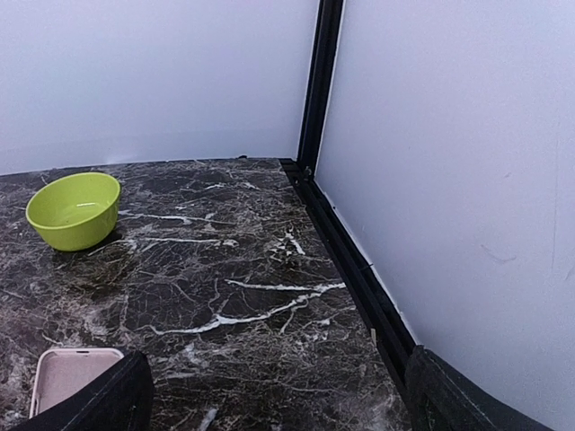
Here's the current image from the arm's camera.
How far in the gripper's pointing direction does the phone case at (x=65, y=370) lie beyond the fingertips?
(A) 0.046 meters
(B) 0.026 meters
A
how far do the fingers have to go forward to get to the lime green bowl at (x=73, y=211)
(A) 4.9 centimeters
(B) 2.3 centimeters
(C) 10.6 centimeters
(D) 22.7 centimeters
D
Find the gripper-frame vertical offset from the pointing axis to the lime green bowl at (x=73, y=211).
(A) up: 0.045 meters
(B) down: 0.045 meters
B
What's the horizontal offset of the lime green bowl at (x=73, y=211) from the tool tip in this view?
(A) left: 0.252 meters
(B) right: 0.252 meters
A
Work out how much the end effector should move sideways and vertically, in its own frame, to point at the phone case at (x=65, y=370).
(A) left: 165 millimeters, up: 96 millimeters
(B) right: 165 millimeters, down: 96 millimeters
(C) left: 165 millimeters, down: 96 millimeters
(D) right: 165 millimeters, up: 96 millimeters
C
